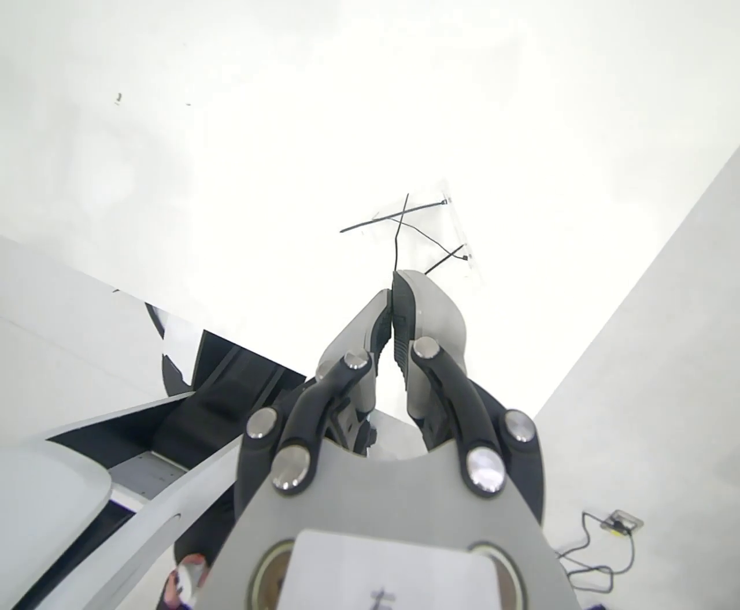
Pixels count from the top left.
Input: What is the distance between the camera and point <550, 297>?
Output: around 0.237 metres
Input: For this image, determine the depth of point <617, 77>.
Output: around 0.189 metres
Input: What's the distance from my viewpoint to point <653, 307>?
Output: around 0.841 metres
